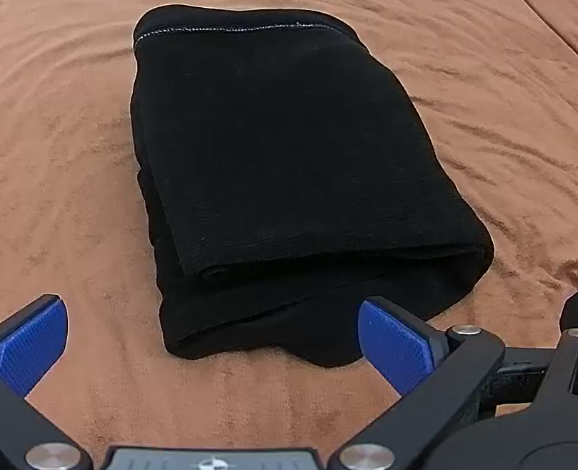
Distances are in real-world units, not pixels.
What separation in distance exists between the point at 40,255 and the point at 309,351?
199 millimetres

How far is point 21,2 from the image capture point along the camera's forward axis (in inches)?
23.38

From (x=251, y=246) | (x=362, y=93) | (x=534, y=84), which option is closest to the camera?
(x=251, y=246)

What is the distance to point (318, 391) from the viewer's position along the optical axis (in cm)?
32.8

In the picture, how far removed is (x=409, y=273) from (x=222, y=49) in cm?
21.8

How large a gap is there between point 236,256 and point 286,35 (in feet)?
0.688

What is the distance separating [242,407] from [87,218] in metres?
0.185

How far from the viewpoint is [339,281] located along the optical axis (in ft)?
1.152

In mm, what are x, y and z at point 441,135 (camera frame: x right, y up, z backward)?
(157, 98, -530)

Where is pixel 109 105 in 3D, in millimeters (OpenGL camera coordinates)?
(-167, 121, -478)

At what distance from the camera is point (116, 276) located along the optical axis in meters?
0.359

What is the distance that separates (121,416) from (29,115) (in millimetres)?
306

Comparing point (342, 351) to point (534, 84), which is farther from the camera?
point (534, 84)

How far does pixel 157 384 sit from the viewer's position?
0.313m

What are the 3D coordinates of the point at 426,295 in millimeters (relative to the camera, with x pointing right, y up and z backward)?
(98, -43, -375)

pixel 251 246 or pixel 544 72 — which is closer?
pixel 251 246

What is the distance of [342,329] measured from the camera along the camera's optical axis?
1.134 ft

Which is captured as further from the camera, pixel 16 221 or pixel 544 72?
pixel 544 72

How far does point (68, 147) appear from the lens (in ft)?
1.424

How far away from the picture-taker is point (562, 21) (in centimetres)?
80.1

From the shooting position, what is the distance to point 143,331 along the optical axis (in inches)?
13.22

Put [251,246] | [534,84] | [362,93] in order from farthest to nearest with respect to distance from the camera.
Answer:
[534,84] > [362,93] > [251,246]

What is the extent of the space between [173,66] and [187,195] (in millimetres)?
115
